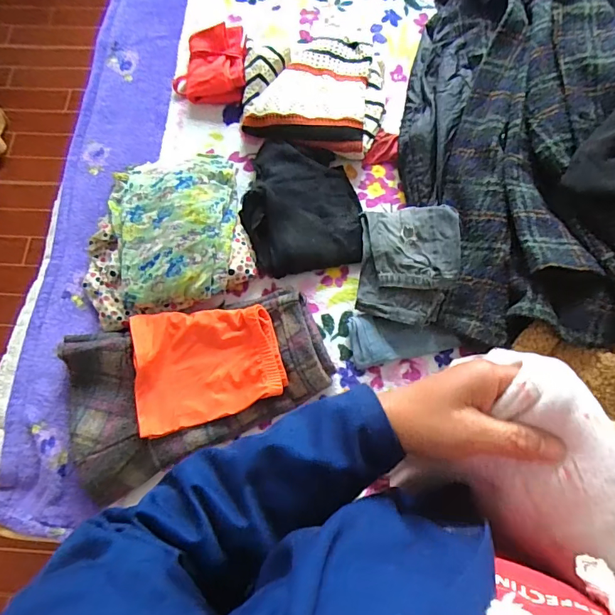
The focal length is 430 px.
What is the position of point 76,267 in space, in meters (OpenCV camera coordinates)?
(-0.389, -0.067, 0.731)

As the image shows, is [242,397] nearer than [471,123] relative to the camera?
Yes

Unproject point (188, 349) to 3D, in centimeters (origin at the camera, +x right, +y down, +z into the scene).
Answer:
(-17.9, 6.3, 65.5)

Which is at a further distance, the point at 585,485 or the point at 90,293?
the point at 90,293

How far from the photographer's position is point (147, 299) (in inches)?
25.58

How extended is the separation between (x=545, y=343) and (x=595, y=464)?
377mm

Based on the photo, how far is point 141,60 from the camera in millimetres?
847

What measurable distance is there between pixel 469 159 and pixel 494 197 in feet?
0.292

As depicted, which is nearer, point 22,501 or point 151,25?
point 22,501

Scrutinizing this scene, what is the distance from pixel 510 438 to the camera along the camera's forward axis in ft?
0.838

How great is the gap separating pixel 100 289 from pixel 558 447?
64.9cm

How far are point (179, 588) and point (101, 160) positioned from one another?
751mm

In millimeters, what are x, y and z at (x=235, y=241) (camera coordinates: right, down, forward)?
(-116, -105, 693)

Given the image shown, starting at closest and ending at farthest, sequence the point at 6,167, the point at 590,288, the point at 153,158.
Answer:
the point at 590,288 < the point at 153,158 < the point at 6,167

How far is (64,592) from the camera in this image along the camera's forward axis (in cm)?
21.7

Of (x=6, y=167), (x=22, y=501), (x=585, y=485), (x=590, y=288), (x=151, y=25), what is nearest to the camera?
(x=585, y=485)

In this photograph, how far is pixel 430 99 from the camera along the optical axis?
0.754 meters

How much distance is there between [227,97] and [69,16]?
4.807ft

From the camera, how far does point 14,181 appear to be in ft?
4.892

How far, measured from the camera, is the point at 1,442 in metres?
0.666

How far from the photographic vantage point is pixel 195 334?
2.137 ft

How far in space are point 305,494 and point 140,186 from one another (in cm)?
60.4

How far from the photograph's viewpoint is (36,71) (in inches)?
63.44
